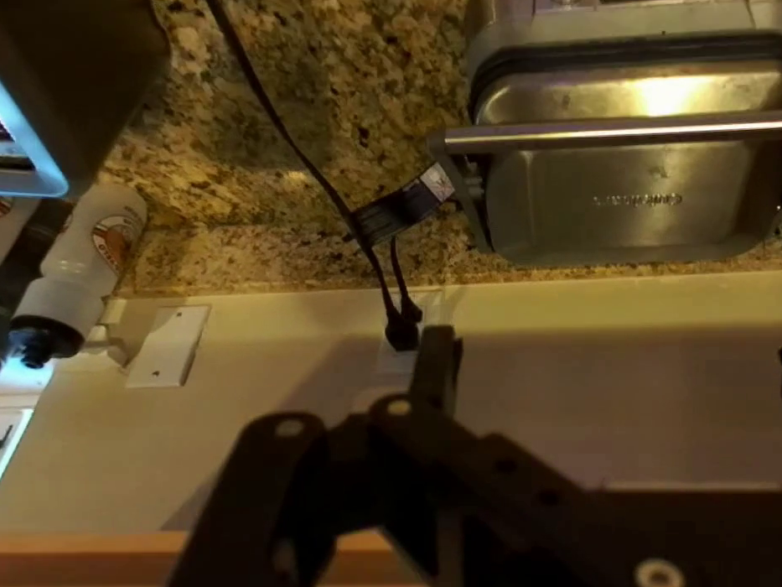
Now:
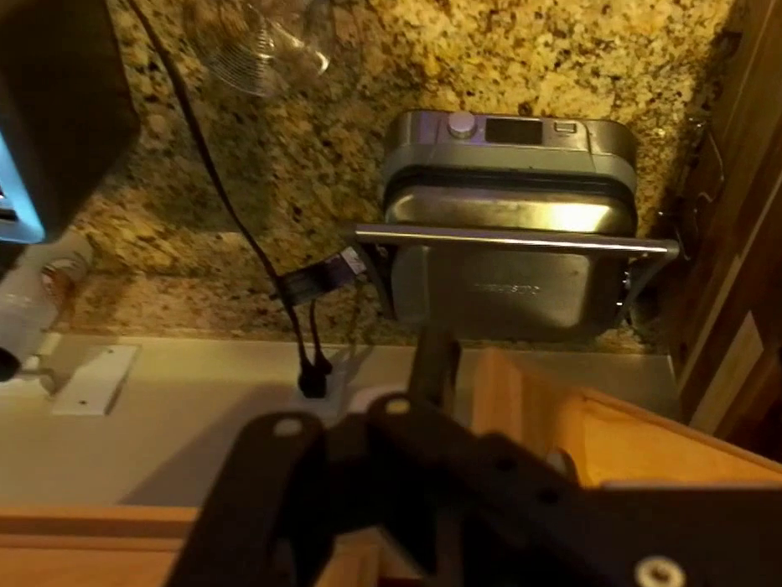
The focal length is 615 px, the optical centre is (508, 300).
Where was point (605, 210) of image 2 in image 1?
[774, 78]
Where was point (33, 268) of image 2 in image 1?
[83, 230]
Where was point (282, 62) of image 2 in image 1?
out of view
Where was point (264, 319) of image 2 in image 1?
[340, 264]
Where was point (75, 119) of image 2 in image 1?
[80, 31]
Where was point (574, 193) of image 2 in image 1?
[727, 59]
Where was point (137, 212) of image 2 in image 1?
[185, 154]
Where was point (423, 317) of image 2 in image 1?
[528, 246]
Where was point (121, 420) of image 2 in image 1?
[200, 391]
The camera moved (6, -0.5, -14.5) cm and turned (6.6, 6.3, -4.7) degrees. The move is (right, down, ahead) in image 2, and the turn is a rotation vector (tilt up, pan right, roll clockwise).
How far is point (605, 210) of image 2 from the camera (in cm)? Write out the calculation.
Match in image 1: (774, 78)
Lens distortion: small
Without the rotation = (774, 78) rotated by (-6.6, -6.3, 4.7) degrees = (703, 180)
Parallax in x = 703 - 605 = 98 px
Pixels from centre = 703 - 508 = 195 px
Depth = (focal length × move right - pixels from centre × move ahead) / parallax = (615 × 6 - 195 × (-14.5)) / 98 = (3690 - (-2827.5)) / 98 = 6517.5 / 98 = 66.5 cm
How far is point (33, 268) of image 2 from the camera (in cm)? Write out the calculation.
Match in image 1: (83, 230)
Lens distortion: small
Without the rotation = (83, 230) rotated by (-6.6, -6.3, 4.7) degrees = (-15, 258)
Parallax in x = -15 - 33 = -48 px
Pixels from centre = -15 - 508 = -523 px
Depth = (focal length × move right - pixels from centre × move ahead) / parallax = (615 × 6 - (-523) × (-14.5)) / (-48) = (3690 - 7583.5) / (-48) = -3893.5 / (-48) = 81.1 cm
